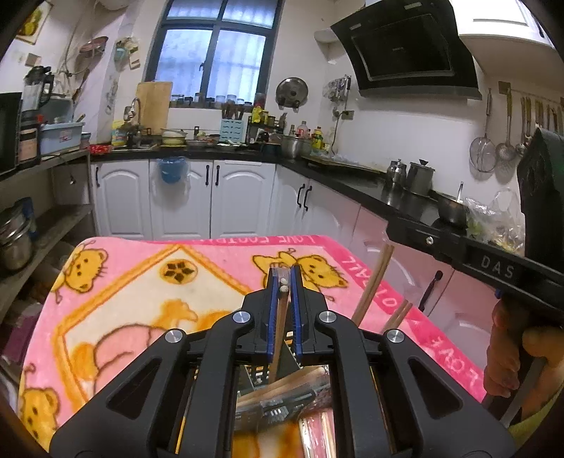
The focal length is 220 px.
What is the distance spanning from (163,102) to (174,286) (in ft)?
5.430

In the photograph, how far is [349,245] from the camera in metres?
0.756

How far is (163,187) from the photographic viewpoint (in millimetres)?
1178

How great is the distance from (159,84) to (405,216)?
6.249 ft

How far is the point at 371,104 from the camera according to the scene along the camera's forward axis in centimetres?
127.2

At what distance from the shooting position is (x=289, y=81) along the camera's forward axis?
161.2 cm

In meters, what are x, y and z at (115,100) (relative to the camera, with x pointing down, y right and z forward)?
(-1.025, -1.377, 1.180)

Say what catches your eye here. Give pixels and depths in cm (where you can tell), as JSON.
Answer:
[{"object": "dark slotted plastic utensil basket", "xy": [279, 366]}, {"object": "pink cartoon-bear blanket", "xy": [141, 282], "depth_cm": 36.7}]

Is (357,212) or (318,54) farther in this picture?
(318,54)

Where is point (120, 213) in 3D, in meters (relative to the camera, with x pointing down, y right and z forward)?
(-0.072, -1.046, 1.121)

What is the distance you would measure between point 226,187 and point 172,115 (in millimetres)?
866

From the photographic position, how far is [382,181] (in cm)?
101.8

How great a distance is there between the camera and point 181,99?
1.471 meters

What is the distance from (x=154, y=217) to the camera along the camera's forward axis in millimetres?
1237

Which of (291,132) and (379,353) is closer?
(379,353)

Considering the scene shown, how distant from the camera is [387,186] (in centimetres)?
90.8

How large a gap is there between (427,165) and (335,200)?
23.67 inches

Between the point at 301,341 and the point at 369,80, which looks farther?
the point at 369,80
